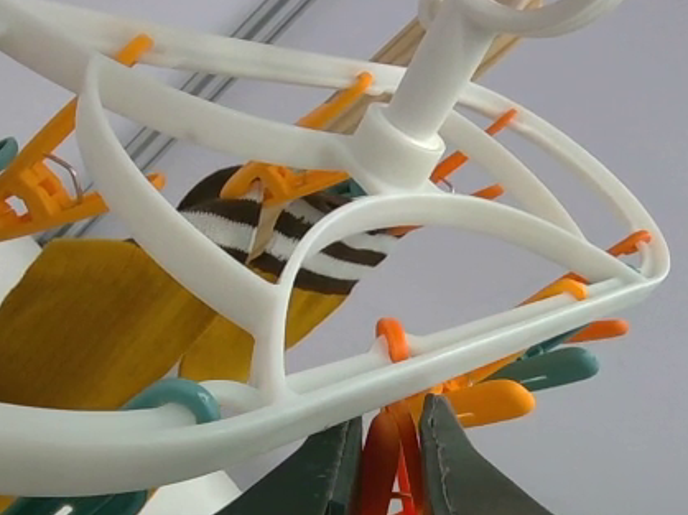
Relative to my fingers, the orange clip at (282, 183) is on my left.
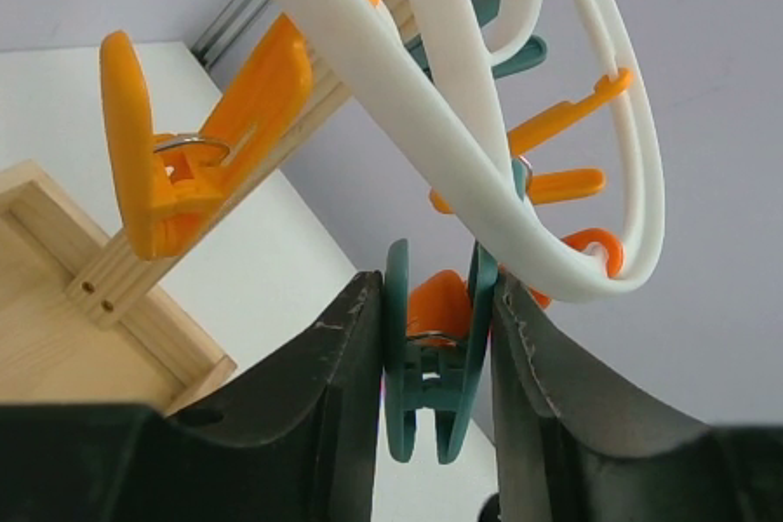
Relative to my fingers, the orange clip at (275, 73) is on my left.
